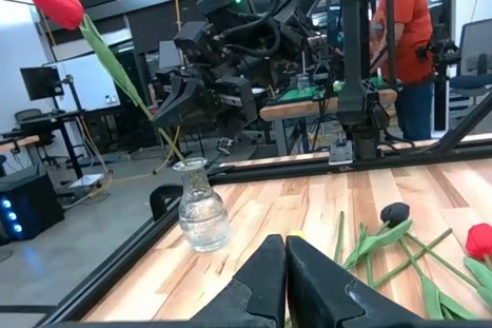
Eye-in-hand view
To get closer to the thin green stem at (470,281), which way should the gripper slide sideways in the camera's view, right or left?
right
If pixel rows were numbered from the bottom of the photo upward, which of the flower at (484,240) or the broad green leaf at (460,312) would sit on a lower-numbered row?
the broad green leaf
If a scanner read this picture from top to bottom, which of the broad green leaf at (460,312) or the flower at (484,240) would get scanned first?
the flower
